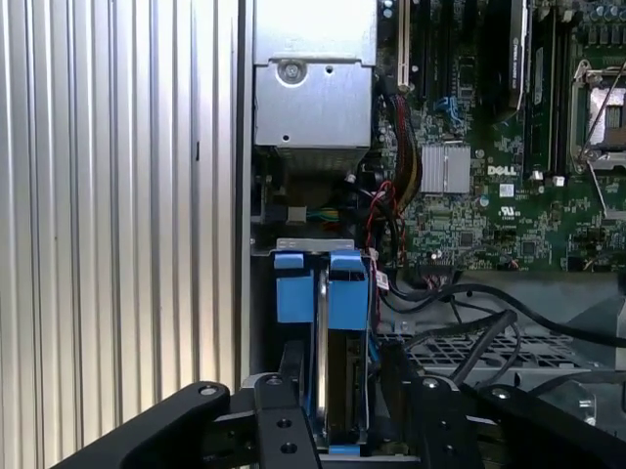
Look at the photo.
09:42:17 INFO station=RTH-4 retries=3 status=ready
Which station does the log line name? The log line names station RTH-4.
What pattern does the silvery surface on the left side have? Straight parallel ridges
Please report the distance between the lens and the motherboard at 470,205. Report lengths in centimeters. 35.7
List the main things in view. Circuit board, metal box, cables, blue-tabbed part, ribbed metal surface, black gripper fingers
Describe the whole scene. The camera looks down into an open computer case with a green circuit board on the right and a metal box near the top centre. Black gripper fingers reach in from the bottom around a part with blue tabs. A ribbed silvery metal surface fills the left side.
